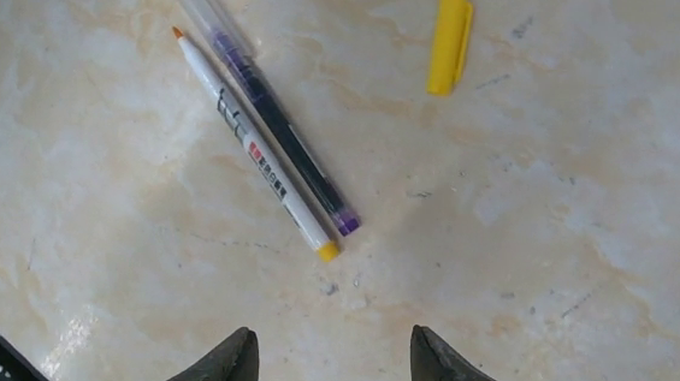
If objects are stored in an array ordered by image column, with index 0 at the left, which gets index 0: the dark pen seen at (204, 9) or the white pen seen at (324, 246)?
the dark pen
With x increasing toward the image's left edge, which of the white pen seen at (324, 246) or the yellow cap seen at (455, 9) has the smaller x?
the yellow cap
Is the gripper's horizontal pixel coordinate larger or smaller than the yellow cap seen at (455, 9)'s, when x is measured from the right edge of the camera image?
larger
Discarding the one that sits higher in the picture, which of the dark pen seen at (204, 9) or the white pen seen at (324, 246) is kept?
the white pen
